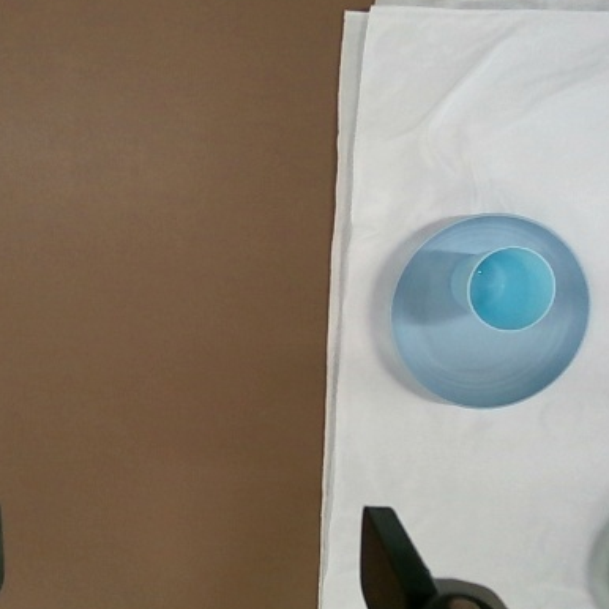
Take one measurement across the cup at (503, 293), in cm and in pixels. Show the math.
True span ≈ 8.1 cm
Opposite edges: (503, 248), (503, 330)
Span in the image = 330 − 248 = 82 px
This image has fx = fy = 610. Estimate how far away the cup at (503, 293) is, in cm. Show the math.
Distance from the camera = focal length × true span ÷ span in the image = 610 × 8.1 ÷ 82 = 60.3 cm
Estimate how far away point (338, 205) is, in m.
0.618
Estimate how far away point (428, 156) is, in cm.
60.4
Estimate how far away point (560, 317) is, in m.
0.614
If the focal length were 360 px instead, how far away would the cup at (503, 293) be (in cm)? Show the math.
Distance from the camera = focal length × true span ÷ span in the image = 360 × 8.1 ÷ 82 = 35.6 cm
